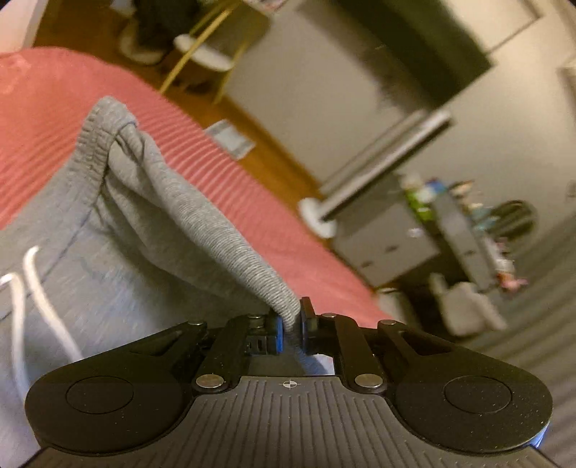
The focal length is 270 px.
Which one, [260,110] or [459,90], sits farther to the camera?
[260,110]

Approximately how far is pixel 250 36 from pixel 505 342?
2.459 m

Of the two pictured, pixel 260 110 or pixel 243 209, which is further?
pixel 260 110

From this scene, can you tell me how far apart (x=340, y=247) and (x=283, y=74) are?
1087mm

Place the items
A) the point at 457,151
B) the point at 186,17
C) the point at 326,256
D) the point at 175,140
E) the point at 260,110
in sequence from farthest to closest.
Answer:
1. the point at 260,110
2. the point at 457,151
3. the point at 186,17
4. the point at 326,256
5. the point at 175,140

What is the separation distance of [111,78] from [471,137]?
1709 mm

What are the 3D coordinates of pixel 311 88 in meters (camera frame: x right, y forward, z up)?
(0.124, 1.445, 0.904)

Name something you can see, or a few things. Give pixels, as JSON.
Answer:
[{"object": "grey knitted sweatpants", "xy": [118, 252]}, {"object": "white drawstring", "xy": [36, 288]}, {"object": "ribbed waistband", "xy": [91, 144]}]

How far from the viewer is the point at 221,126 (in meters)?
1.444

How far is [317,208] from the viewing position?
1.627 metres

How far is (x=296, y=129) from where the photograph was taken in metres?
1.612

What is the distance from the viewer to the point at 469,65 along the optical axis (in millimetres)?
1032

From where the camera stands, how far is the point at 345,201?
1517mm

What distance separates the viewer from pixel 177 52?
1.201 meters

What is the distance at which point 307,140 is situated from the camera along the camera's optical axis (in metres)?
1.641

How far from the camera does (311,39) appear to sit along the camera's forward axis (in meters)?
1.265

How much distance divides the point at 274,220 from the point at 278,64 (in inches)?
55.02

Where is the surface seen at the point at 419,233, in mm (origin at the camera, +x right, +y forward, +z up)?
(678, 1315, 33)
